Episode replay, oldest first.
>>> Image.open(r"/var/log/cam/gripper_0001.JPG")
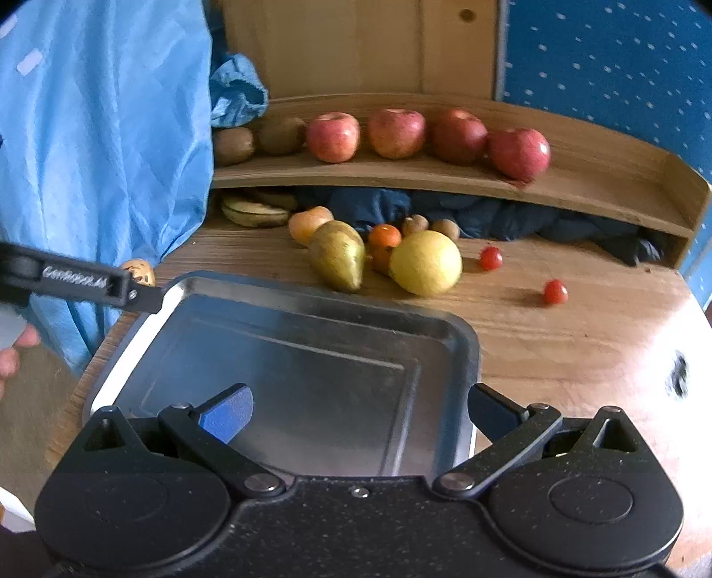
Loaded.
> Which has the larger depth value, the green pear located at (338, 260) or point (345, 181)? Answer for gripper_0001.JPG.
point (345, 181)
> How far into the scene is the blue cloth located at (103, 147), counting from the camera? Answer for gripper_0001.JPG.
~23 cm
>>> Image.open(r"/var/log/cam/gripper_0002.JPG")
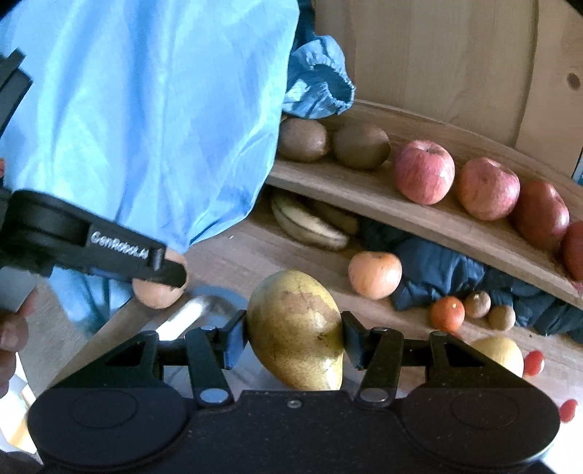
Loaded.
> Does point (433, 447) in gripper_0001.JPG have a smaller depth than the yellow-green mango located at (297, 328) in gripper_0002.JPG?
no
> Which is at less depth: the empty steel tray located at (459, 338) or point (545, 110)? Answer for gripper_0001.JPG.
the empty steel tray located at (459, 338)
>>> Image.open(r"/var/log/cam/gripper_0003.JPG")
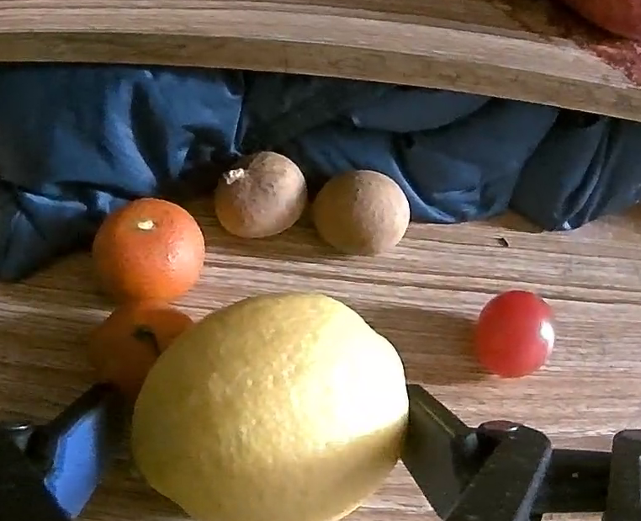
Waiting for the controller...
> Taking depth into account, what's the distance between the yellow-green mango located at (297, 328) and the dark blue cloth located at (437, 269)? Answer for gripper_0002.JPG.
~17 cm
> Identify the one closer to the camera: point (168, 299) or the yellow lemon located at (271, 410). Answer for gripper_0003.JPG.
the yellow lemon located at (271, 410)
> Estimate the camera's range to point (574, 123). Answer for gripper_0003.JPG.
~19 cm
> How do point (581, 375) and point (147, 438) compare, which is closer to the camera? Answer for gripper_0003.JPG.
point (147, 438)
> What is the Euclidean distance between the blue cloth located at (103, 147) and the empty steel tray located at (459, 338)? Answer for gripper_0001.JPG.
~38 cm
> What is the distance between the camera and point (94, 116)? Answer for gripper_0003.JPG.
~17 cm
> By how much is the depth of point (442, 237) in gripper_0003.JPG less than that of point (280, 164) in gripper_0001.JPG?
15 cm
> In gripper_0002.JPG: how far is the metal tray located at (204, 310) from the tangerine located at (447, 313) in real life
~21 cm
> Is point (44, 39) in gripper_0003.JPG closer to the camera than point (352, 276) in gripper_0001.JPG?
yes
